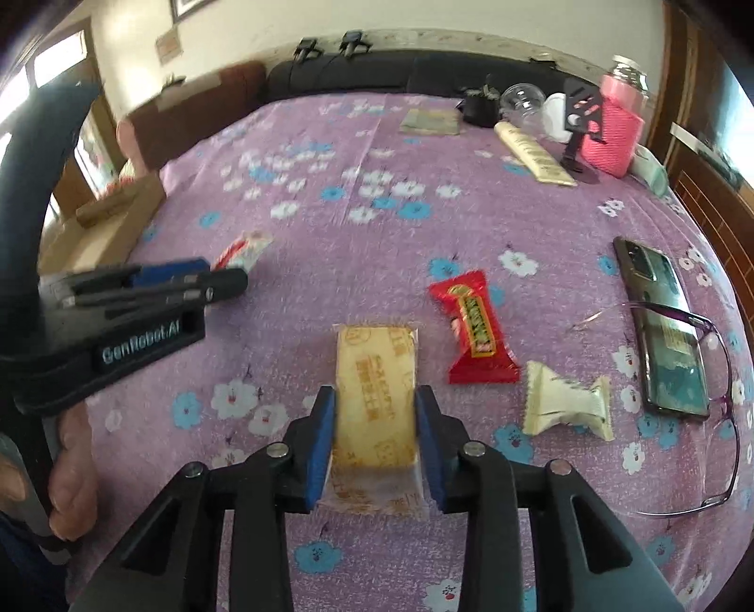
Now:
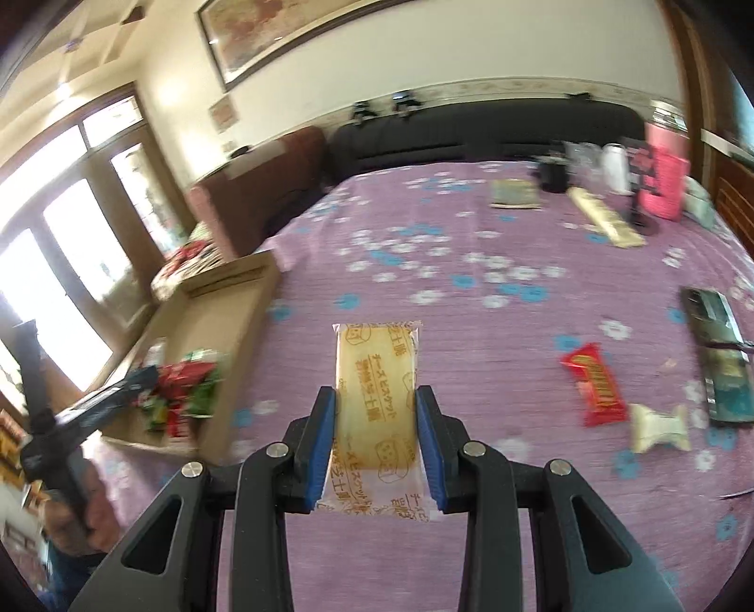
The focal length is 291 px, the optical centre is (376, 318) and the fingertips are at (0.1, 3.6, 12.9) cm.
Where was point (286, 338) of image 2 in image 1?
[146, 257]
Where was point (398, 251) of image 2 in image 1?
[278, 168]
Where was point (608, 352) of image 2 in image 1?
[502, 288]
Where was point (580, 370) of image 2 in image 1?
[452, 303]
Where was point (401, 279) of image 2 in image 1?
[268, 194]
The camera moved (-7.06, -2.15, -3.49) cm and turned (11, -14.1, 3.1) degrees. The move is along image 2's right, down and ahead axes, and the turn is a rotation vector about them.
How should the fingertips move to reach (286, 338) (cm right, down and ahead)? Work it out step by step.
In image 1: (146, 257)
Lens distortion: too large to triangulate
Depth ≈ 30.3 cm
Right of the camera ≈ -9.7 cm
Down from the camera ≈ 2.1 cm
Offset = (right, down, depth) - fingertips = (-9.7, 2.1, 30.3) - (0.1, 3.6, 12.9) = (-9.8, -1.5, 17.4) cm
Between the fingers? no
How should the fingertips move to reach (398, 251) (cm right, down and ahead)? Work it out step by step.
In image 1: (278, 168)
Lens distortion: too large to triangulate
Depth ≈ 36.0 cm
Right of the camera ≈ 2.9 cm
Down from the camera ≈ -8.5 cm
Offset = (right, down, depth) - fingertips = (2.9, -8.5, 36.0) - (0.1, 3.6, 12.9) = (2.8, -12.1, 23.1) cm
Between the fingers? no
